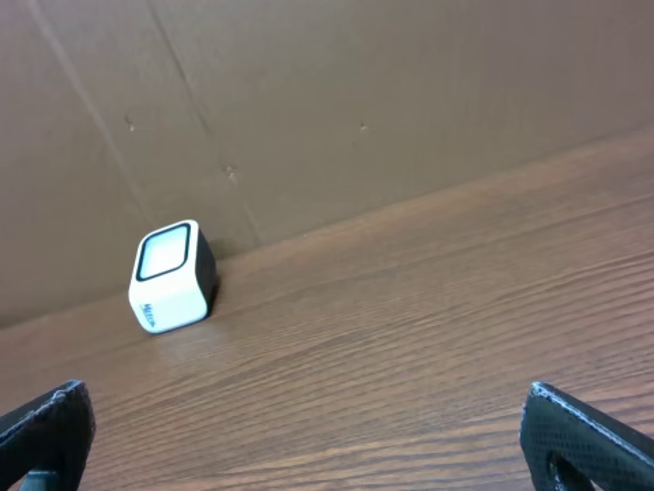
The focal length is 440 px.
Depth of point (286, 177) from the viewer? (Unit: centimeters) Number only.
62.4

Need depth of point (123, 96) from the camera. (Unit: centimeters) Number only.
57.6

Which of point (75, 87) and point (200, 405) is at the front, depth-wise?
point (200, 405)

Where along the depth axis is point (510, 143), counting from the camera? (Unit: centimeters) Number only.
59.6

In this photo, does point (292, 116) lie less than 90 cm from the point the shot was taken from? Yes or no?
Yes.

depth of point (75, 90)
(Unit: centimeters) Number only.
57.3

